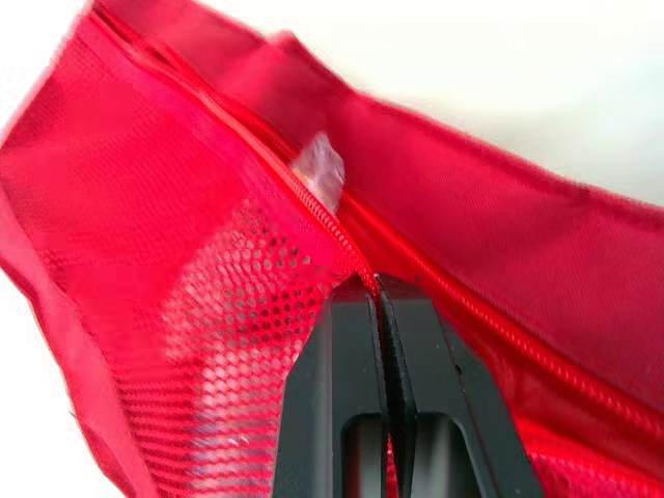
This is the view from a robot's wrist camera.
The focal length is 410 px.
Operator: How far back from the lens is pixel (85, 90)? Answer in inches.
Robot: 7.6
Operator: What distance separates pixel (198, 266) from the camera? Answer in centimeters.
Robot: 13.7
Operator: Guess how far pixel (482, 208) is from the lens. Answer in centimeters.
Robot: 11.3
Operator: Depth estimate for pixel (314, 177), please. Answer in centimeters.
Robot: 12.5
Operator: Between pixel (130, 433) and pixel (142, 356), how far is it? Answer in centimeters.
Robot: 2.8
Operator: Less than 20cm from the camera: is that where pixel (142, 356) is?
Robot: yes
